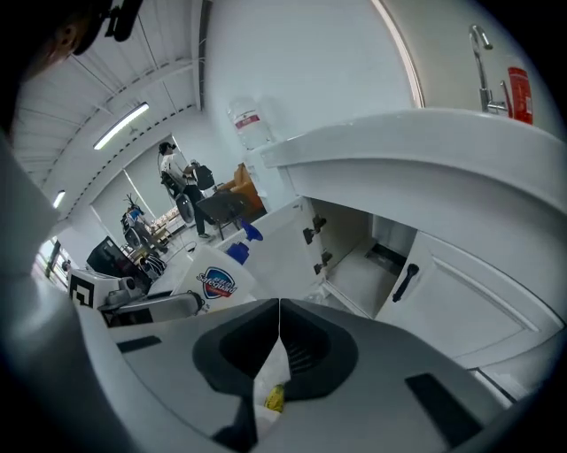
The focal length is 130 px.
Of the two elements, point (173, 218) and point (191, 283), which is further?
point (173, 218)

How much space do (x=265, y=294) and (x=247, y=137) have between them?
3.847ft

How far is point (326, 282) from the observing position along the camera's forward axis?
0.591 metres

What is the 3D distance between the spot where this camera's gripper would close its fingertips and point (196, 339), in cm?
6.8

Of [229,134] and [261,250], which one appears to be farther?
[229,134]

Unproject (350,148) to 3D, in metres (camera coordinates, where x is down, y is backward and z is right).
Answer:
(-0.099, -0.135, 0.082)

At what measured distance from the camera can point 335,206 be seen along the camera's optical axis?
472 millimetres

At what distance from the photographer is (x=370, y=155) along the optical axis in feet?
0.395

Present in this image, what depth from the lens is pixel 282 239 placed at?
0.378m

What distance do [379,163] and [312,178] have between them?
0.486ft

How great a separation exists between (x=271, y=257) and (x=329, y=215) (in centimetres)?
25.7

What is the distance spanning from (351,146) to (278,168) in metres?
0.242

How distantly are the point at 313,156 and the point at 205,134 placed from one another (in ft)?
12.815

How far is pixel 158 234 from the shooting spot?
2.578 metres

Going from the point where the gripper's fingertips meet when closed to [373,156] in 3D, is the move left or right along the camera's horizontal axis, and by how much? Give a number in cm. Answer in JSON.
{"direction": "right", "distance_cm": 10.7}

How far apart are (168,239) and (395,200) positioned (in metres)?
4.040

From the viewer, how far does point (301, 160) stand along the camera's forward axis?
0.710 ft

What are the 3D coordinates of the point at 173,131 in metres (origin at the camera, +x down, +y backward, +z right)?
(-2.417, -2.272, -2.638)

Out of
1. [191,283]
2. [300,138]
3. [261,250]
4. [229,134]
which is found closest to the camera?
[191,283]

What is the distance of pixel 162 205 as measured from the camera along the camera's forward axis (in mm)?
2932

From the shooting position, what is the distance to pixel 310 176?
269mm

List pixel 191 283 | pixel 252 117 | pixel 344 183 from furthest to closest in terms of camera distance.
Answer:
1. pixel 252 117
2. pixel 344 183
3. pixel 191 283

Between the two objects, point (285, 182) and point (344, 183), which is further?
point (285, 182)

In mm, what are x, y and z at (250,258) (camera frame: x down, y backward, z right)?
(76, -354, -86)

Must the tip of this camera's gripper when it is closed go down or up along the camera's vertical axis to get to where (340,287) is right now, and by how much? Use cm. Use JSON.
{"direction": "down", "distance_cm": 20.1}

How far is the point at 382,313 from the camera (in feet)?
0.986

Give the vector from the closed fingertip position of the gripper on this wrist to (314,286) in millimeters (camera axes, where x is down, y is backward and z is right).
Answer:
(196, -460, 151)
